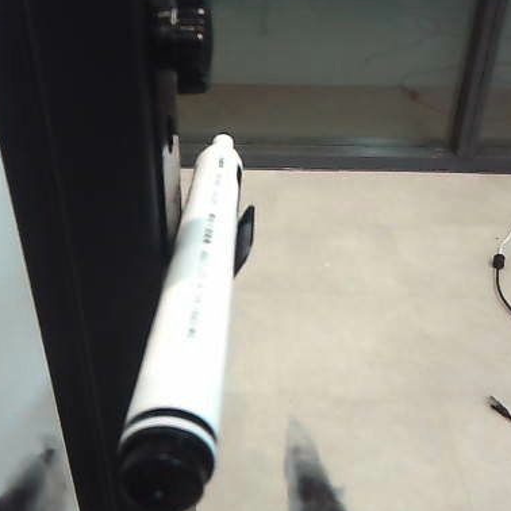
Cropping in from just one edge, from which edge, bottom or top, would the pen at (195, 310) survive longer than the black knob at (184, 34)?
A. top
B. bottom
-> A
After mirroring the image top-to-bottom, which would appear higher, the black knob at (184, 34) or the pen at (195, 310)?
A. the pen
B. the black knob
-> A
